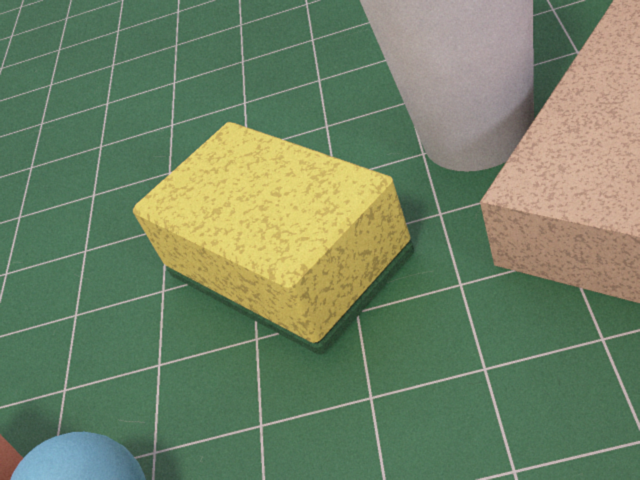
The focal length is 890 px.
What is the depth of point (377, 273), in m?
0.323
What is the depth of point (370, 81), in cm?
42.4
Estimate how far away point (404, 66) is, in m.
0.328
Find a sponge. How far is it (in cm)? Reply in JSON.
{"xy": [278, 232], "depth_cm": 30.7}
